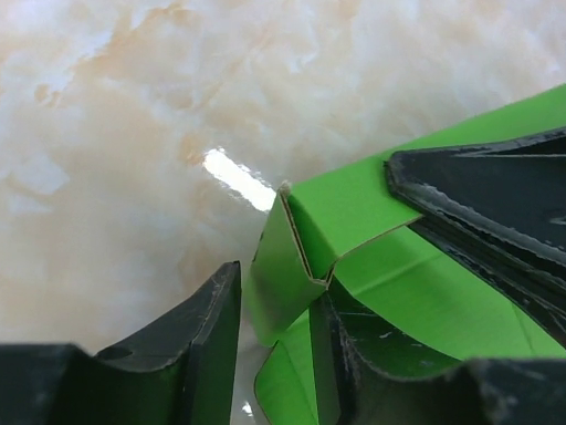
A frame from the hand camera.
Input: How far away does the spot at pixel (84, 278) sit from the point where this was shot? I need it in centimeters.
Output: Looks like 15.4 centimeters.
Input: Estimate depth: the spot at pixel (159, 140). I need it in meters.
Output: The camera is 0.171 meters from the spot at pixel (159, 140).
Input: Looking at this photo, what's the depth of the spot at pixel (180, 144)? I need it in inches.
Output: Its depth is about 6.8 inches.
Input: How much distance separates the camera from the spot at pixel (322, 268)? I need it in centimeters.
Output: Close to 11.0 centimeters.
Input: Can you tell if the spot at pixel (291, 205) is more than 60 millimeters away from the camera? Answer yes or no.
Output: Yes.
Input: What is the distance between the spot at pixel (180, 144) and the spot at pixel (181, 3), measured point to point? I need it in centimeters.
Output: They're about 6.2 centimeters apart.
